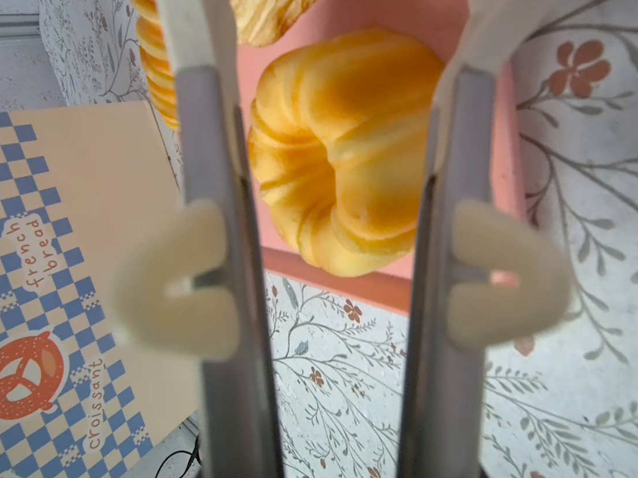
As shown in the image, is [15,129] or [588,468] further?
[15,129]

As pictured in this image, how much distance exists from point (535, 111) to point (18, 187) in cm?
34.8

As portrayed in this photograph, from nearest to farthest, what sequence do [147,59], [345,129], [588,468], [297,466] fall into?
[345,129] < [588,468] < [147,59] < [297,466]

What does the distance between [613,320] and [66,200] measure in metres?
0.362

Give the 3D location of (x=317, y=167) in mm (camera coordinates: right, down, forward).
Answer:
(0, -28, 162)

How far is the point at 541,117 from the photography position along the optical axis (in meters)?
0.114

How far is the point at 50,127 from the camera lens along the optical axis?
0.318 meters

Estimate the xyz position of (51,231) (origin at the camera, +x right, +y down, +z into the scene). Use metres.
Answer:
(-0.206, -0.007, 0.317)

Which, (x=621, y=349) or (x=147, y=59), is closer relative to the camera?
(x=621, y=349)

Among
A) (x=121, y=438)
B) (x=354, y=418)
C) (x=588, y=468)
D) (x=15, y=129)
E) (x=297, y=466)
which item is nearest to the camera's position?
(x=588, y=468)

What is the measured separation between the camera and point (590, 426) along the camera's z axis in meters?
0.140

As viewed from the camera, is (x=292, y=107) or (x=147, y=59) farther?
(x=147, y=59)

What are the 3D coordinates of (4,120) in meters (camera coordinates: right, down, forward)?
(-0.232, -0.084, 0.297)

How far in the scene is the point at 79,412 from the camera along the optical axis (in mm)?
325

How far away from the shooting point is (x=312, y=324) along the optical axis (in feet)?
0.906

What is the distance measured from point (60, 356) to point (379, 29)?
32.2 centimetres

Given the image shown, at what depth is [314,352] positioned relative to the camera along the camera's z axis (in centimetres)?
28.8

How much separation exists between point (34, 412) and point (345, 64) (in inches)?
12.82

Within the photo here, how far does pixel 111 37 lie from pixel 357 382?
40.5 cm

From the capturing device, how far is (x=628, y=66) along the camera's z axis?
93mm

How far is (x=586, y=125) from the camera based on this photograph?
10.6 cm

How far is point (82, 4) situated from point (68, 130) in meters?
0.222

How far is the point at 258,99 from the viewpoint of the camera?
14.6 centimetres
